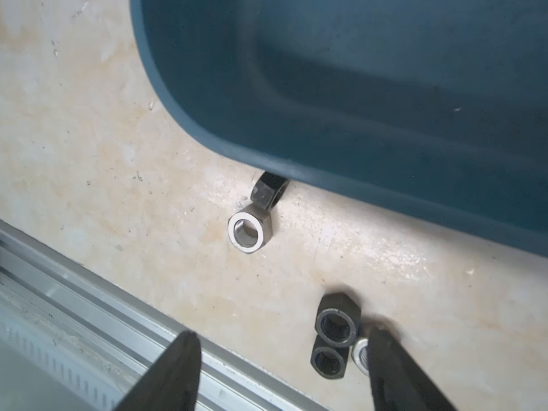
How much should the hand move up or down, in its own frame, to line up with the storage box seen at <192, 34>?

up: 3.3 in

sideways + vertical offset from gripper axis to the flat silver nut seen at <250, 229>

left: 0.9 in, down: 0.9 in

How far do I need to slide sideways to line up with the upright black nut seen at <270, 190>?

left: 0.4 in

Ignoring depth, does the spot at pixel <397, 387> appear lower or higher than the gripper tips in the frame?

lower

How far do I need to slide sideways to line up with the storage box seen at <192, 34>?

left: 1.6 in

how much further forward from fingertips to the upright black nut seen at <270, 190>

2.7 in

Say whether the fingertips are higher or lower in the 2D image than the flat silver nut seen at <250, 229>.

lower

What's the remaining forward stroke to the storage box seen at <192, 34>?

2.7 in

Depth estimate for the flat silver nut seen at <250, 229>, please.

7.1 in

